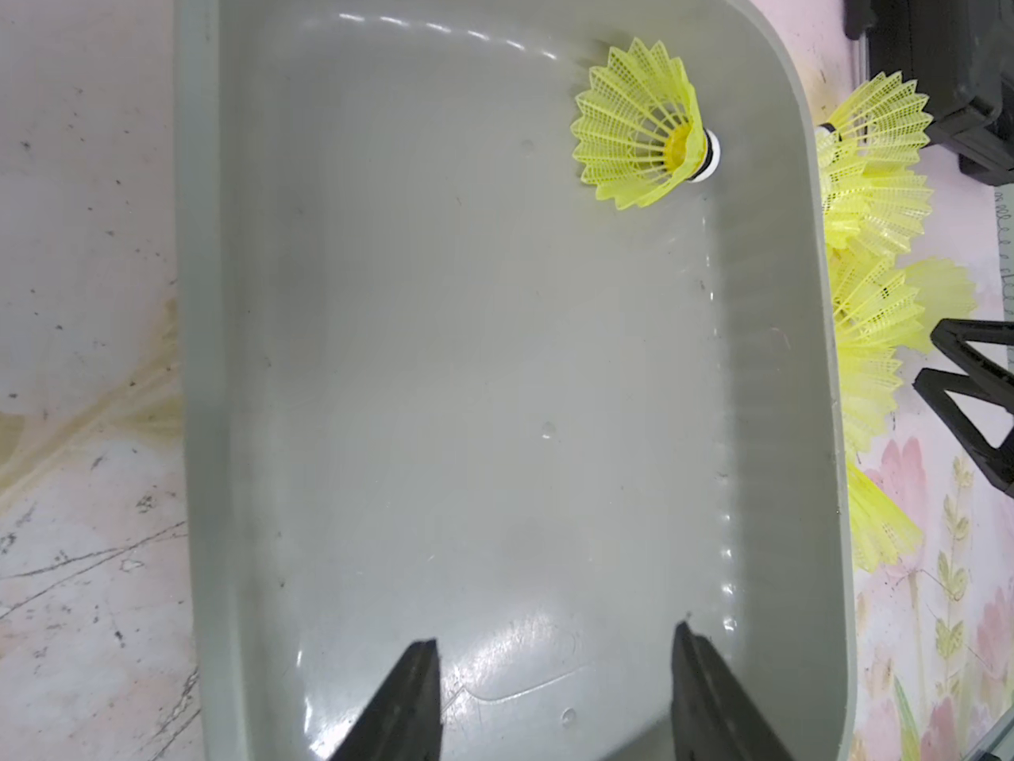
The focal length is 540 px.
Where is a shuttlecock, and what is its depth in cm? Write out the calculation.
Pixel: (645, 148)
Edges: (607, 64), (664, 194)
Span in pixels = √((664 - 607)² + (194 - 64)²) = 142 px
Physical span ≈ 6.1 cm
Distance = focal length × physical span / span in pixels = 540 × 6.1 / 142 = 23.2 cm
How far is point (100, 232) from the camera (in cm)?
15.8
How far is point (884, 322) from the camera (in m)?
0.319
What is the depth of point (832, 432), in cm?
25.4
